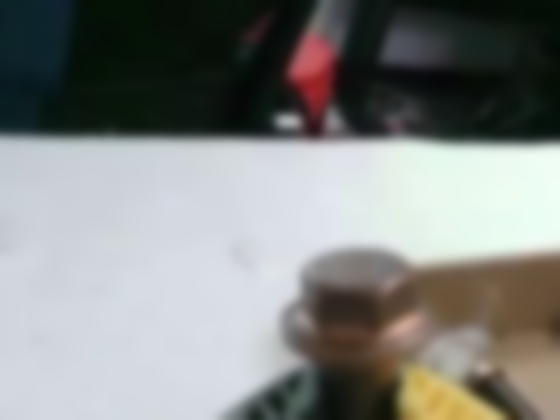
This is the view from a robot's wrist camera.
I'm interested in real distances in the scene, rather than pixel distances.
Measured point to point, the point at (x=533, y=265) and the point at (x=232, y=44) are 0.459 meters apart.
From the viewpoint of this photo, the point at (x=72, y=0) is 0.534 meters away.
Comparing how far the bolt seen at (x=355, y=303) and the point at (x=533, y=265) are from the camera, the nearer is the bolt seen at (x=355, y=303).
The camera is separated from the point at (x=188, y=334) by 0.382 meters.
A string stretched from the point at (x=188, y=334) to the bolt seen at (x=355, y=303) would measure 0.274 meters.
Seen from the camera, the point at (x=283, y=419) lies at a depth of 0.113 meters.
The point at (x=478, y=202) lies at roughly 0.550 meters from the camera.
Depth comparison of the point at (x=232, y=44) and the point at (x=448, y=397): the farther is the point at (x=232, y=44).
